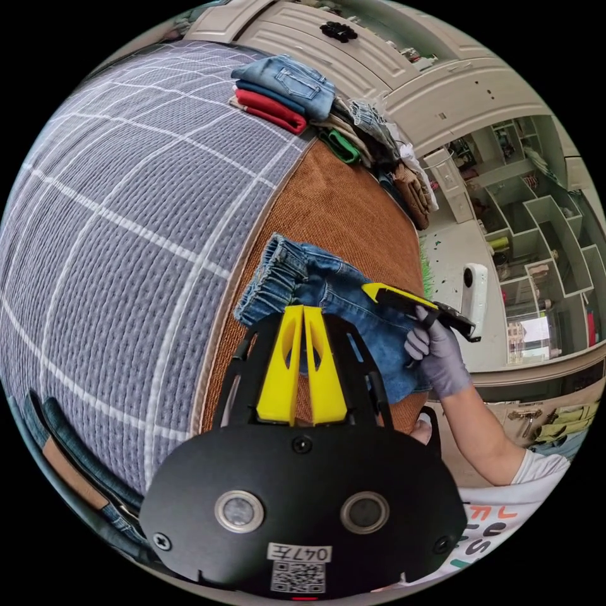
Operator: How far are the point at (190, 324) and the point at (189, 237) from each other in millimetres?
Robot: 136
Operator: For the point at (231, 281) and the point at (190, 324), whose distance to the camera is larger?
Robot: point at (231, 281)
Operator: Please tell me whether the point at (304, 157) or the point at (189, 237) is farther from the camera.
Robot: point at (304, 157)
Operator: What's the spatial distance between the point at (231, 281) and the point at (420, 201) in millimetres?
Robot: 1061
Operator: Find the depth of the point at (194, 345). [millimetres]
Robot: 214
